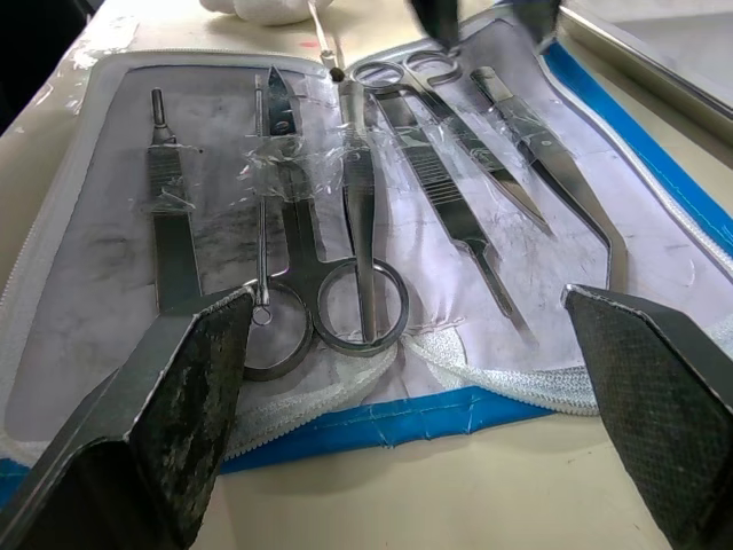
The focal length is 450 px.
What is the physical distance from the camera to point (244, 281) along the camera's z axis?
114 millimetres

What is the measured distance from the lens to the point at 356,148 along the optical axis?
0.148 meters

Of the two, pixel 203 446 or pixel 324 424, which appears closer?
pixel 203 446

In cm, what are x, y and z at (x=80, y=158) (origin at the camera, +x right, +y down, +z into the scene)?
(-8.5, -3.4, 13.2)

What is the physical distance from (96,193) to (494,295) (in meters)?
0.111

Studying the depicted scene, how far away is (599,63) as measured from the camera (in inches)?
7.80

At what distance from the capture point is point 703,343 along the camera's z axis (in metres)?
0.066

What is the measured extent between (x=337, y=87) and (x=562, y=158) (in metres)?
0.092

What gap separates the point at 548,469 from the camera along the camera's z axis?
0.089 metres

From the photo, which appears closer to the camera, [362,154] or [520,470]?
[520,470]

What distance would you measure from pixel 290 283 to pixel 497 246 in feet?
0.182

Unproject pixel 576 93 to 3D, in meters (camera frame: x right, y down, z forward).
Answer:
(0.083, -0.071, 0.176)

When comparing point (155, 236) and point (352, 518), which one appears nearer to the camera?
point (352, 518)

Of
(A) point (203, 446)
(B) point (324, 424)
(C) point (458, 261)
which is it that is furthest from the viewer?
(C) point (458, 261)

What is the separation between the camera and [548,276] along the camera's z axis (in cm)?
11.4

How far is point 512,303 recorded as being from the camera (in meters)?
0.110

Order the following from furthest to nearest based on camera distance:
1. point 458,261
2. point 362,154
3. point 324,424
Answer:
1. point 362,154
2. point 458,261
3. point 324,424

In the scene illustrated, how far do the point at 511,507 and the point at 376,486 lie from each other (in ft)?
0.086

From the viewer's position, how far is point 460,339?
0.103m

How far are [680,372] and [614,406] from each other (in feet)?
0.066

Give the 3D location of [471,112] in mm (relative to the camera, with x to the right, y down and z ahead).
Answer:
(39, -60, 168)

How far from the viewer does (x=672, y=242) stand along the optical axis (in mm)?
117
